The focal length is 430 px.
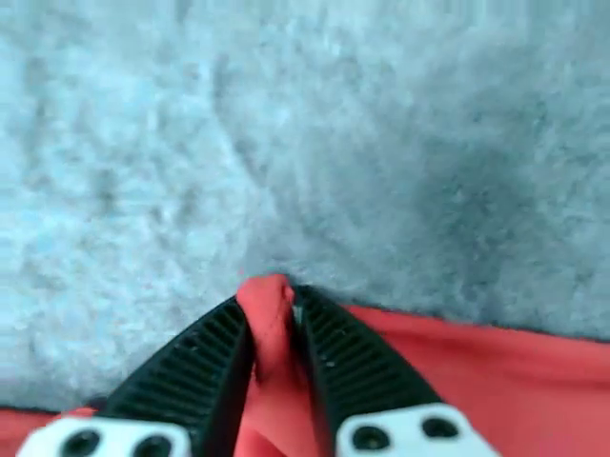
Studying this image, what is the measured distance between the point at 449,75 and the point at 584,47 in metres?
0.032

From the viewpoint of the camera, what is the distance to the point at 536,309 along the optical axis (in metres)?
0.135

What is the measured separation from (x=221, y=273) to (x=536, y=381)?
0.101m

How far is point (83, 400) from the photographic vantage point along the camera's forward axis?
0.158 metres

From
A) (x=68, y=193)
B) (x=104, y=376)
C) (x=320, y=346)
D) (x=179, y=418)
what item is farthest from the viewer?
(x=104, y=376)

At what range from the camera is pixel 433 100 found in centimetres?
11.0

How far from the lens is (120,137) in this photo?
0.379 feet

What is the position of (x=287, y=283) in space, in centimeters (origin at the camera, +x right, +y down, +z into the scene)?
(-0.2, 1.8, 13.2)

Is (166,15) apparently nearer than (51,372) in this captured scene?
Yes

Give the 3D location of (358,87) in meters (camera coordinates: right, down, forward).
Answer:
(0.016, -0.035, 0.109)

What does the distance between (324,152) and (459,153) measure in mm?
36

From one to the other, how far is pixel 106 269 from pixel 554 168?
132 mm

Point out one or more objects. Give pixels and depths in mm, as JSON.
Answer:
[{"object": "red shirt", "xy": [268, 324], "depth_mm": 117}]

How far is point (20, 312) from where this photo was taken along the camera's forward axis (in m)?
0.142

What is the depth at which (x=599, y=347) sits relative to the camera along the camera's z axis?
13.0 cm

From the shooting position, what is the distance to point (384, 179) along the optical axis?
4.69 inches

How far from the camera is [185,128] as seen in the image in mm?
114

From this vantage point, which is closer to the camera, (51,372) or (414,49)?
(414,49)
